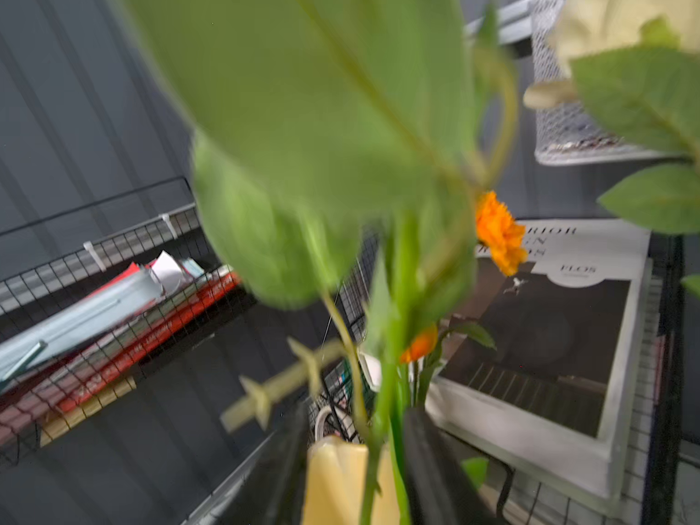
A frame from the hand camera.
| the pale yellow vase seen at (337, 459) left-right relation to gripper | left |
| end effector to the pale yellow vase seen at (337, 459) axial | 7.0 cm |
